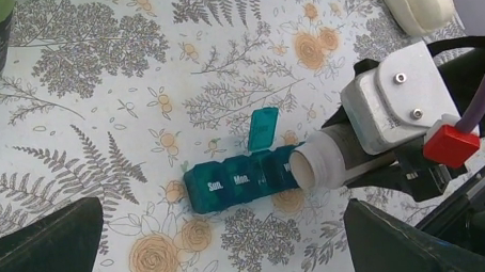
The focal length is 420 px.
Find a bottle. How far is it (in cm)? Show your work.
Pixel: (332, 159)
Opposite edges: (326, 128), (350, 181)
Apparent span = sqrt((350 - 326)**2 + (181 - 128)**2) = 58 px
Actual span ~ 4.6 cm
Depth = focal length * actual span / apparent span = 420 * 4.6 / 58 = 33.3 cm
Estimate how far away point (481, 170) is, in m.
0.59
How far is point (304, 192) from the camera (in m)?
0.41
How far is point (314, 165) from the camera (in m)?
0.32
